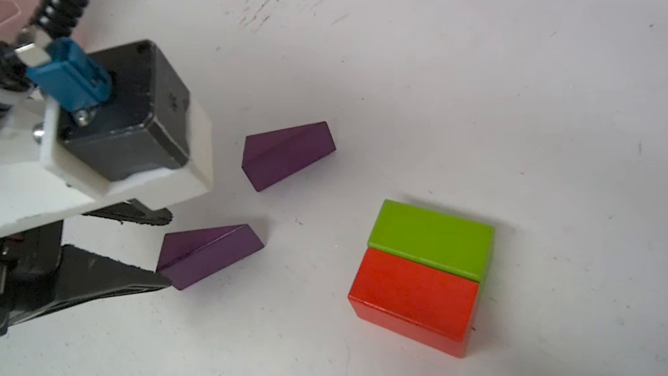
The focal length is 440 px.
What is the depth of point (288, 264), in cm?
28.3
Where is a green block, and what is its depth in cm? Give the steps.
Pixel: (426, 236)
Edge pixels: (376, 220), (490, 256)
Span in the image = √((490 − 376)² + (256 − 220)²) = 120 px
Physical span ≈ 6.1 cm
Depth = focal length × physical span ÷ span in the image = 440 × 6.1 ÷ 120 = 22.4 cm
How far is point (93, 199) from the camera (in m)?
0.14
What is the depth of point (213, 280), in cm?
29.3
